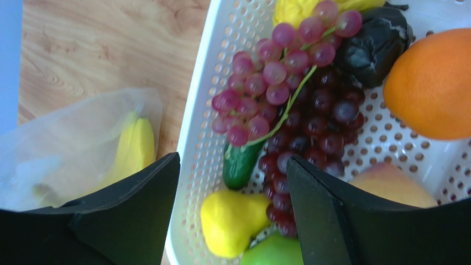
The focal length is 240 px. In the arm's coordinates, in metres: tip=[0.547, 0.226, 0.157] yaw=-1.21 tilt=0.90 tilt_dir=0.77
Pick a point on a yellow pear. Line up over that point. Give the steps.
Yellow pear: pixel (232, 221)
Where the gripper would land: (269, 144)
Offset right in the picture ≈ -0.038 m
Offset up in the picture ≈ -0.082 m
Picture right, in the arm's axes = (cos(yaw), sin(yaw)) = (cos(-1.21), sin(-1.21)) = (0.353, -0.936)
Picture up, in the arm's axes = (-sin(yaw), cos(yaw)) = (0.936, 0.353)
Move = offset right · picture right + offset up · picture up = -0.038 · (0.353, -0.936) + (-0.082) · (0.936, 0.353) = (-0.090, 0.007) m
Goal = tip + move = (0.547, 0.226) + (-0.090, 0.007) = (0.457, 0.233) m
Length of the move = √((-0.090)² + 0.007²) = 0.090 m
Lined up before the move (within 0.02 m)? 0.090 ≥ 0.02, so no
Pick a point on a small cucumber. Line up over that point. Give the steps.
Small cucumber: pixel (240, 162)
Where the gripper would land: (269, 144)
Offset right in the picture ≈ -0.041 m
Offset up in the picture ≈ -0.025 m
Picture right, in the arm's axes = (cos(yaw), sin(yaw)) = (cos(-1.21), sin(-1.21)) = (0.353, -0.936)
Picture up, in the arm's axes = (-sin(yaw), cos(yaw)) = (0.936, 0.353)
Move = offset right · picture right + offset up · picture up = -0.041 · (0.353, -0.936) + (-0.025) · (0.936, 0.353) = (-0.038, 0.030) m
Goal = tip + move = (0.547, 0.226) + (-0.038, 0.030) = (0.509, 0.256) m
Length of the move = √((-0.038)² + 0.030²) = 0.048 m
Lined up before the move (within 0.02 m)? 0.048 ≥ 0.02, so no
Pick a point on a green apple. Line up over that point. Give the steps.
Green apple: pixel (273, 251)
Where the gripper would land: (269, 144)
Offset right in the picture ≈ 0.005 m
Offset up in the picture ≈ -0.101 m
Picture right, in the arm's axes = (cos(yaw), sin(yaw)) = (cos(-1.21), sin(-1.21)) = (0.353, -0.936)
Picture up, in the arm's axes = (-sin(yaw), cos(yaw)) = (0.936, 0.353)
Move = offset right · picture right + offset up · picture up = 0.005 · (0.353, -0.936) + (-0.101) · (0.936, 0.353) = (-0.093, -0.040) m
Goal = tip + move = (0.547, 0.226) + (-0.093, -0.040) = (0.454, 0.186) m
Length of the move = √((-0.093)² + (-0.040)²) = 0.101 m
Lined up before the move (within 0.02 m)? 0.101 ≥ 0.02, so no
